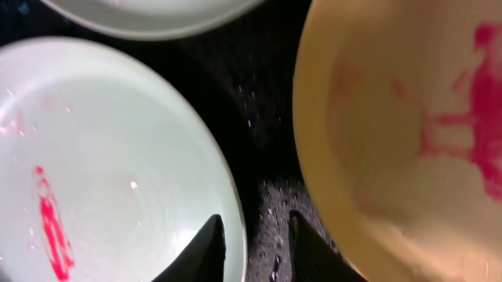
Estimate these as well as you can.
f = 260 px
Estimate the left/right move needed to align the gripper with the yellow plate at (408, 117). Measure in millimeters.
63 mm right to line up with the yellow plate at (408, 117).
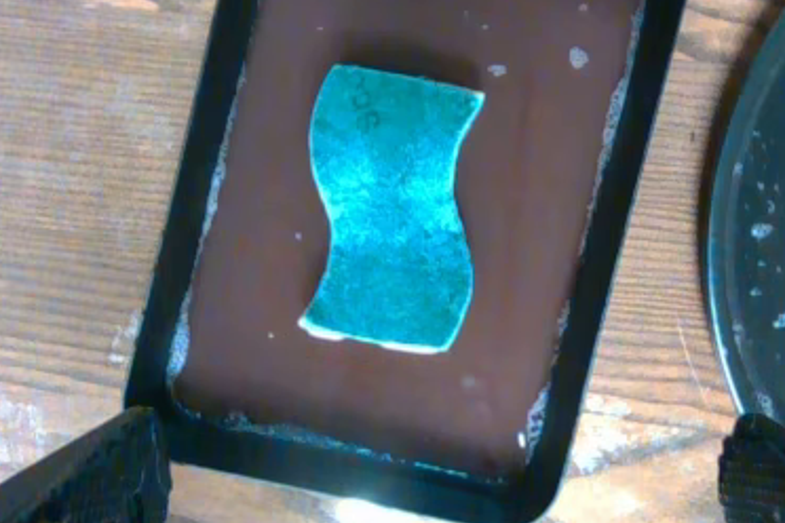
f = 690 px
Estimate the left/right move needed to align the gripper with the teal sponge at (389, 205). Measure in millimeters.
24 mm left to line up with the teal sponge at (389, 205).
